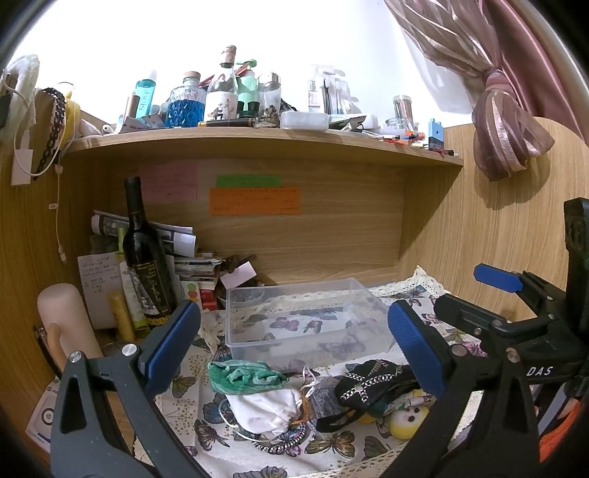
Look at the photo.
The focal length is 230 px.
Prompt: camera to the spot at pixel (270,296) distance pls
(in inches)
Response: 17 in

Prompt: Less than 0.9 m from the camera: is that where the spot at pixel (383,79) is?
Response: yes

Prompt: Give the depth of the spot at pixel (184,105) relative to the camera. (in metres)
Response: 0.27 m

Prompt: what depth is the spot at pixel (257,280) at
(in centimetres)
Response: 51 cm

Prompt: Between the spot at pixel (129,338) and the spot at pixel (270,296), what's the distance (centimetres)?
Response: 30 cm

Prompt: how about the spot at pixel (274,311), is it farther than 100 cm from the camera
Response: no

